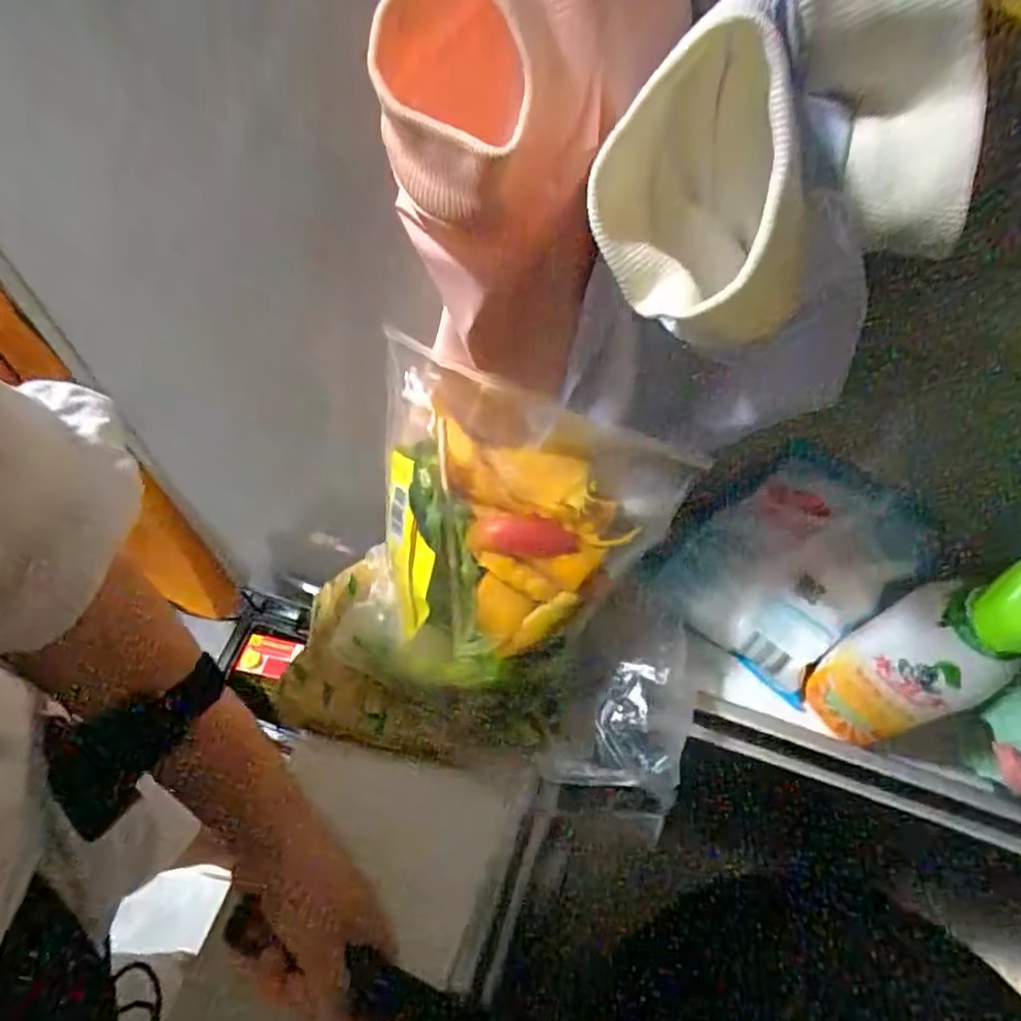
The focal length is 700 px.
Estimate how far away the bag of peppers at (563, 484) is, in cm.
42.1
